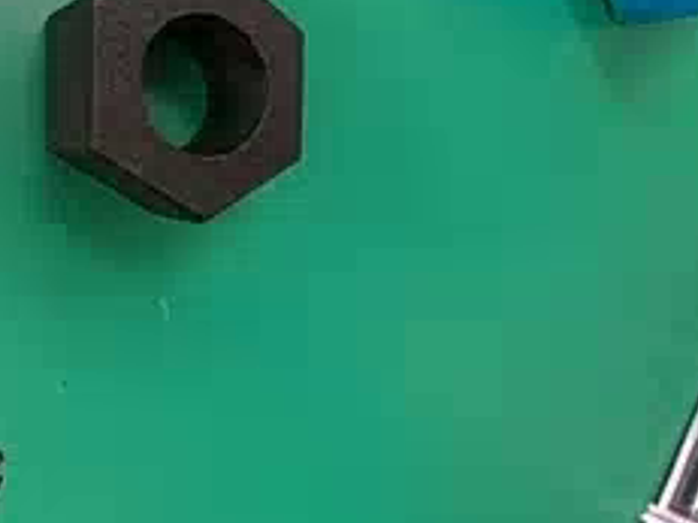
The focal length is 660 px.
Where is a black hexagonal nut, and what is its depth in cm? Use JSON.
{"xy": [188, 1], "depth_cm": 22.6}
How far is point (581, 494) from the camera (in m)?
0.50
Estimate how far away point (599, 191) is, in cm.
48.3
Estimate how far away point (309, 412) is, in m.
0.34
